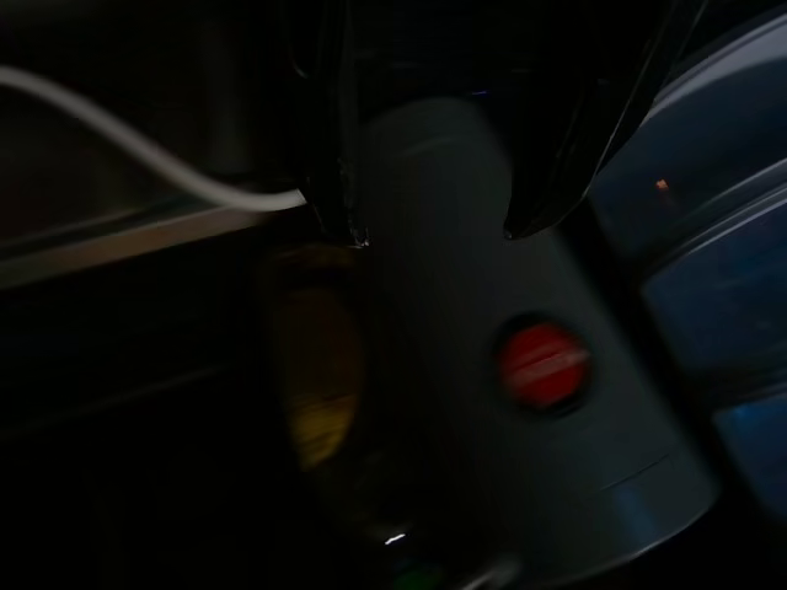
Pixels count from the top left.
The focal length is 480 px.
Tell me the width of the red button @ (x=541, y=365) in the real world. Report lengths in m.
0.043 meters
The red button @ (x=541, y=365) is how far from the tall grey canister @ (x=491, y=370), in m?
0.022 meters
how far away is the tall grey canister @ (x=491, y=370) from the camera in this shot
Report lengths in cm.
21.5 centimeters
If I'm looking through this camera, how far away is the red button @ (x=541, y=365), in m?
0.212 meters
